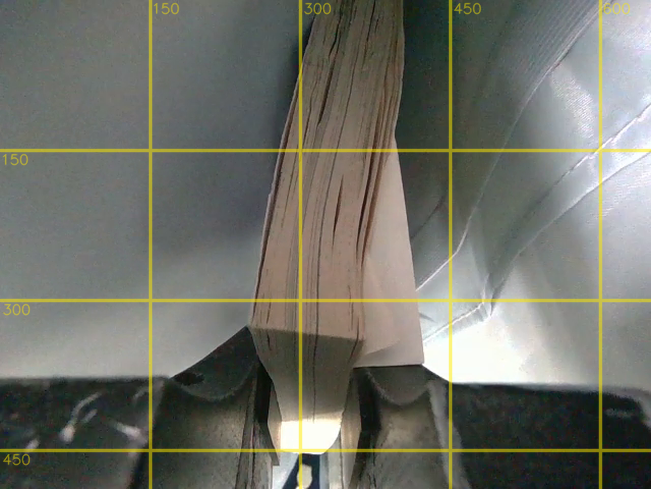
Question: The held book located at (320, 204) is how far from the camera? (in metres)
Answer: Close to 0.086m.

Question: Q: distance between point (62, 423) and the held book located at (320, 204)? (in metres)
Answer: Around 0.062m.

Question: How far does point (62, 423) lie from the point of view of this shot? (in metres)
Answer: The camera is 0.033m from point (62, 423).

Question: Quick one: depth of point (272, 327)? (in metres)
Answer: I'd say 0.077m.

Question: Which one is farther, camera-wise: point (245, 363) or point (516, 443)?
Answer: Looks like point (245, 363).

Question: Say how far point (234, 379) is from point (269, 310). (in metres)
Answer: I get 0.015m.

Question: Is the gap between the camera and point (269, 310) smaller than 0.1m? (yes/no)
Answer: yes

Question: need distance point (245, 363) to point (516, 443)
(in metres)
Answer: approx 0.061m

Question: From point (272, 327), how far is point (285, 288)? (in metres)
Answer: Around 0.008m.

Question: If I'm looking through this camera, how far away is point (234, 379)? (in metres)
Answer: That's 0.078m.

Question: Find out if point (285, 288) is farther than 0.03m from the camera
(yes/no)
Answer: yes

